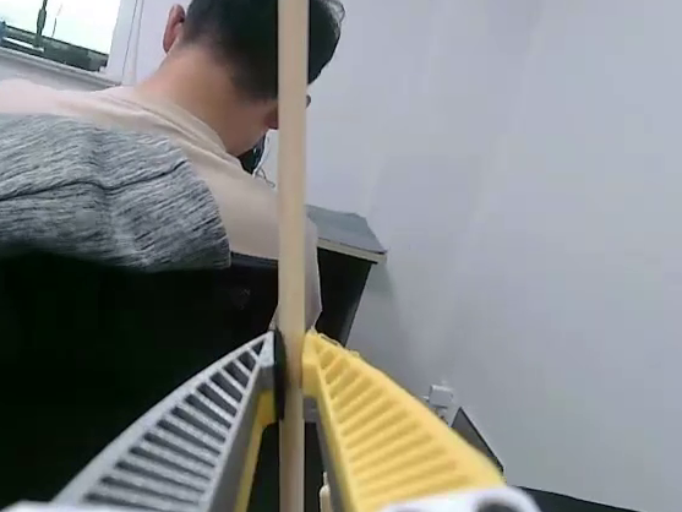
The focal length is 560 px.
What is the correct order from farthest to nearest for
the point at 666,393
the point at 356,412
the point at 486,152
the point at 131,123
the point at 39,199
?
1. the point at 486,152
2. the point at 666,393
3. the point at 131,123
4. the point at 39,199
5. the point at 356,412

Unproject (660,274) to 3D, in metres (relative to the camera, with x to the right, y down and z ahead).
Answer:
(0.530, 0.031, 0.954)

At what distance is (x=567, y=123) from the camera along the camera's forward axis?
1.258 m

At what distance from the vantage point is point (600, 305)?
1.060m

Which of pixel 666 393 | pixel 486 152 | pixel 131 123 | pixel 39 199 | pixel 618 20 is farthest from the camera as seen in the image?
pixel 486 152

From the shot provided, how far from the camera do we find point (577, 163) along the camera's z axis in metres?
1.200

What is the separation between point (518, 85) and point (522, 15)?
202 mm

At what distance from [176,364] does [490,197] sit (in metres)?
1.129

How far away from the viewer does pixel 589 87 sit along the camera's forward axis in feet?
3.983

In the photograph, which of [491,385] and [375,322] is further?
[375,322]

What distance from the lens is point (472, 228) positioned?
153.8cm

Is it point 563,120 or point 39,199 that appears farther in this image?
point 563,120

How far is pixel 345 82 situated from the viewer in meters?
1.843

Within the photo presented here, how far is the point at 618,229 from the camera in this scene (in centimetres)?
105.6

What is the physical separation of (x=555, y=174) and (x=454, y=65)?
632 millimetres

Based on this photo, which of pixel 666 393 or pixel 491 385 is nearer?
pixel 666 393

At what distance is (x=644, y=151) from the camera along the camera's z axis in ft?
3.412

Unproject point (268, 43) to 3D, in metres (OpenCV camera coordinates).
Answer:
(-0.075, -0.221, 0.573)

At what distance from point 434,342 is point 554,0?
3.106ft

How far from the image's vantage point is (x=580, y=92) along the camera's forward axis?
123.8 cm

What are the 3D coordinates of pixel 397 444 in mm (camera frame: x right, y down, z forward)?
(9, 31, 93)

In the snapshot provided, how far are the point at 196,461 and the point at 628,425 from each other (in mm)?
1027

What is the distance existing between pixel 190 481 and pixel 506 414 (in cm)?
127.9
